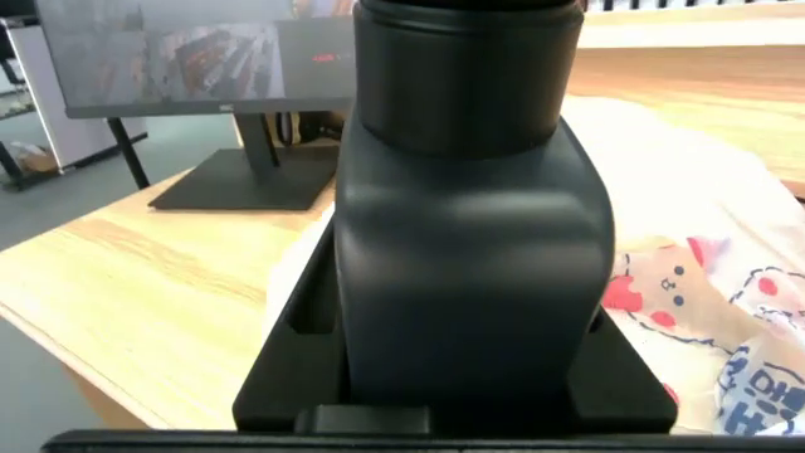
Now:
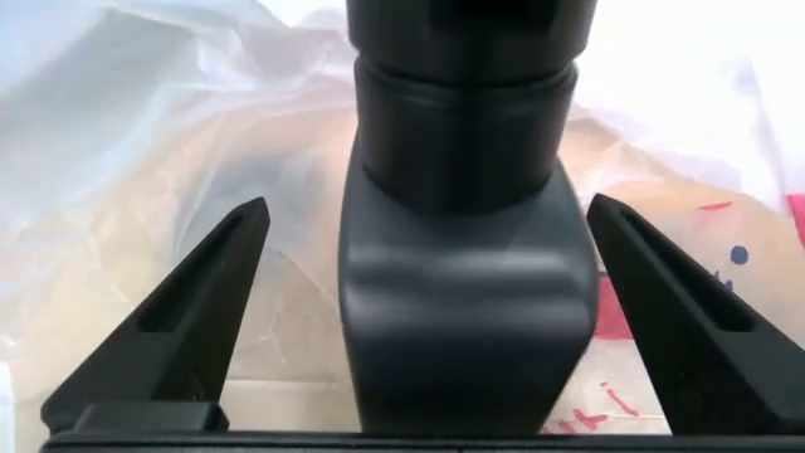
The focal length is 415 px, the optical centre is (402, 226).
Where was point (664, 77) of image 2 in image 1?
[627, 184]
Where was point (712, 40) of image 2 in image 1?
[644, 170]
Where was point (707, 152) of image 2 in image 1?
[655, 217]
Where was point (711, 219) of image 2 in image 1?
[666, 250]
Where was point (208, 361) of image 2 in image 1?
on the gripper
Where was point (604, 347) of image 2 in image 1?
[615, 313]
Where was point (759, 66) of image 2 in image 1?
[666, 180]
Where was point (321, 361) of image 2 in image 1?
hidden
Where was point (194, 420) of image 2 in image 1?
on the gripper
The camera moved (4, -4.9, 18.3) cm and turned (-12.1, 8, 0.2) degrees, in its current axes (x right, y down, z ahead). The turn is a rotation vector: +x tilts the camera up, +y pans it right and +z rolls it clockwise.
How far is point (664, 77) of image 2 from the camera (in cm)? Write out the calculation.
Same point in image 1: (627, 184)
Lens distortion: small
With the camera's turn undone = (627, 184) rotated by (12.1, -8, -0.2) degrees = (564, 97)
Disparity in x = 564 - 664 = -100 px
Pixels from centre = 564 - 402 = 162 px
Depth = (focal length * move right - pixels from centre * move ahead) / disparity = (415 * 4 - 162 * 18.3) / (-100) = (1660 - 2964.6) / (-100) = -1304.6 / (-100) = 13.0 cm
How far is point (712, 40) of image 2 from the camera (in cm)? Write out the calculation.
Same point in image 1: (644, 170)
Lens distortion: small
With the camera's turn undone = (644, 170) rotated by (12.1, -8, -0.2) degrees = (581, 83)
Disparity in x = 581 - 712 = -131 px
Pixels from centre = 581 - 402 = 179 px
Depth = (focal length * move right - pixels from centre * move ahead) / disparity = (415 * 4 - 179 * 18.3) / (-131) = (1660 - 3275.7) / (-131) = -1615.7 / (-131) = 12.3 cm
